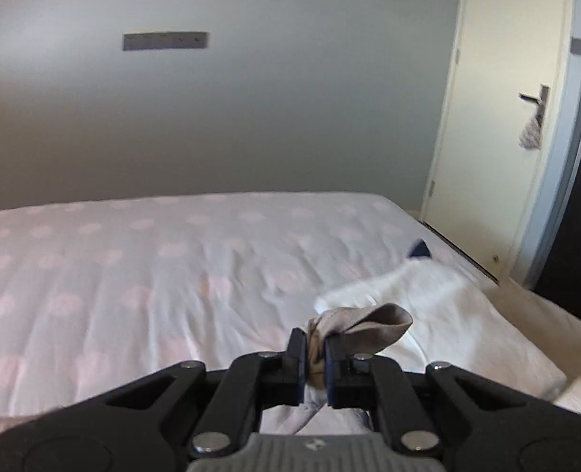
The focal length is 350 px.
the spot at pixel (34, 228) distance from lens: 0.8 m
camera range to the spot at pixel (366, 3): 1.7 m
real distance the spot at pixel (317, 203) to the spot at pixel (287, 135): 0.9 m
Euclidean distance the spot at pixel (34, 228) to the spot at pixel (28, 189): 1.1 m
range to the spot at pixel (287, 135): 1.9 m
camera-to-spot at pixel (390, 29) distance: 1.8 m
